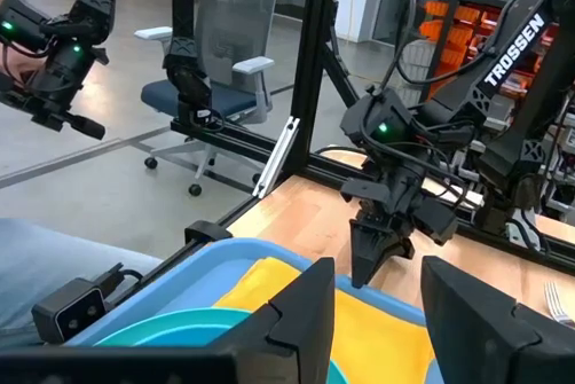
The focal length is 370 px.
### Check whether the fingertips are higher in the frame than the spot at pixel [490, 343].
Yes.

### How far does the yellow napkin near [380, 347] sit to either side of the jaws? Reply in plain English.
To be in line with the yellow napkin, the fingertips should slide 32 millimetres to the right.

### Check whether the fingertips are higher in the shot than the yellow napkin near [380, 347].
Yes.

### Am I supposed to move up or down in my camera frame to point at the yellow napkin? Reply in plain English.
To point right at the yellow napkin, the image-frame shift for the gripper is down.

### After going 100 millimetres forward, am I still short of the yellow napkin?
yes

